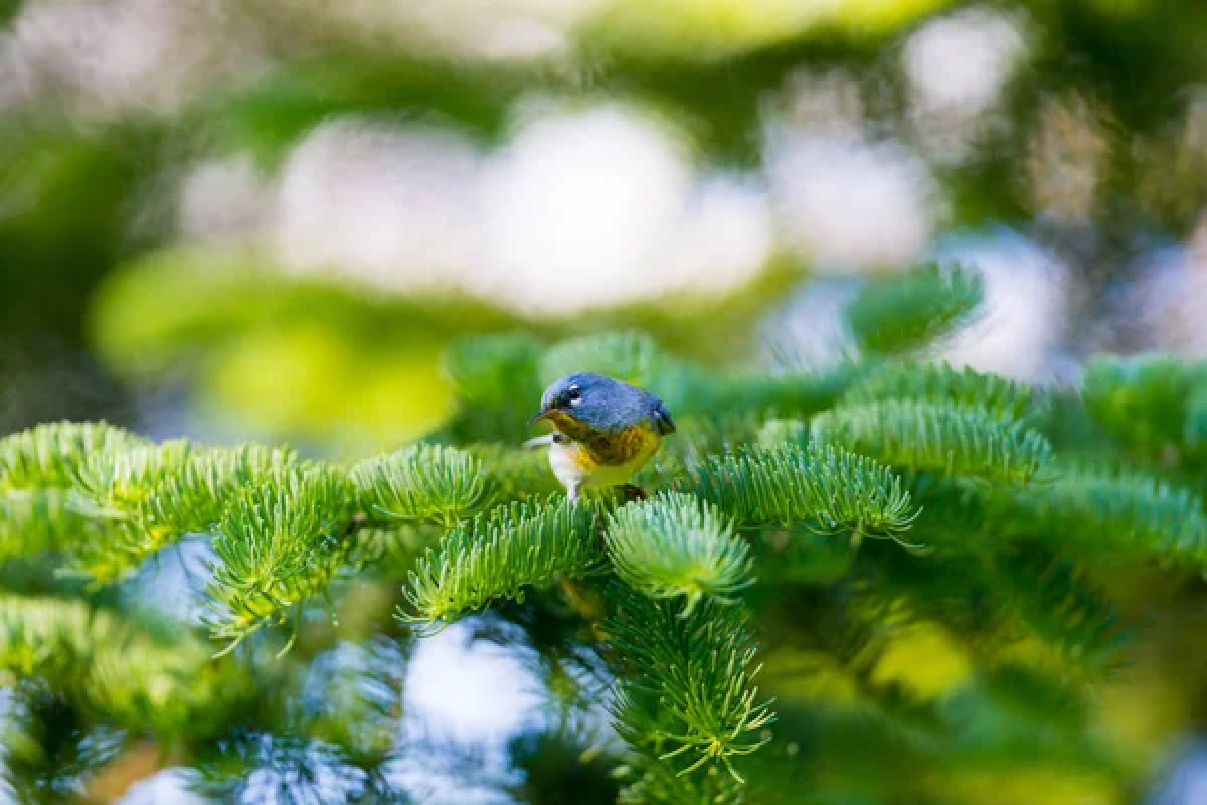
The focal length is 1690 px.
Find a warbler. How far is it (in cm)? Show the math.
Pixel: (600, 431)
Edge pixels: (530, 423), (672, 429)
Size in the image = sqrt((672 - 530)^2 + (429 - 423)^2) = 142 px
Real size ≈ 5.8 cm
Depth = focal length * real size / size in the image = 1690 * 5.8 / 142 = 69.0 cm
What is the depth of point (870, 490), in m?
0.580
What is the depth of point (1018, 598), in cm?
70.6
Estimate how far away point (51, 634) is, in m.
0.695
